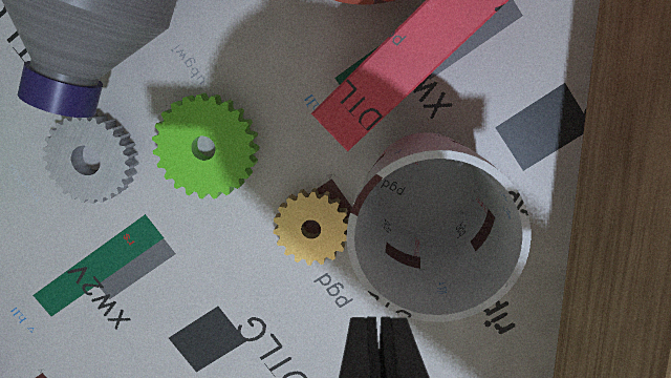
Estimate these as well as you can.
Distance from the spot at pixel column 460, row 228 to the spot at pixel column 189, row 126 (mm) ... 134
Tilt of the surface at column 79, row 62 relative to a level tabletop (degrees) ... 52
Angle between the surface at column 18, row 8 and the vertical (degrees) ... 51
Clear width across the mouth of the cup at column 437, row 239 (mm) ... 57
